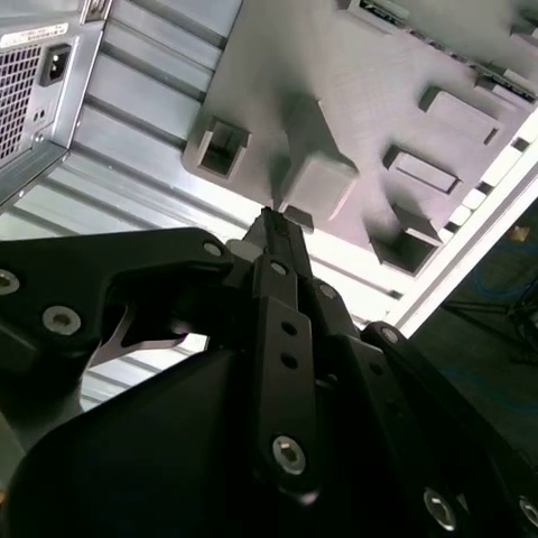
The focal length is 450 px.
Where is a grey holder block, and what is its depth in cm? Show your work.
Location: (481, 128)
Endpoints: (424, 95), (495, 136)
Size in the image = √((495 - 424)² + (136 - 95)²) = 82 px
Real size ≈ 6.1 cm
Depth = focal length × real size / size in the image = 450 × 6.1 / 82 = 33.5 cm
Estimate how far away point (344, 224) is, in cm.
37.0
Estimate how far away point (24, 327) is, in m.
0.07
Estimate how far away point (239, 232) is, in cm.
38.6
